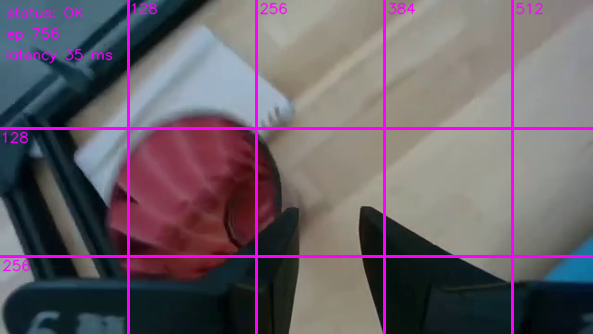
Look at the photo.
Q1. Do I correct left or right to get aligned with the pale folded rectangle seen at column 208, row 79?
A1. left

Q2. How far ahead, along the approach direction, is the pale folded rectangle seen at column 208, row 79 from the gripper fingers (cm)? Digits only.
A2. 19.5

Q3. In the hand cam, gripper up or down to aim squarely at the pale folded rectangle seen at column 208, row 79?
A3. up

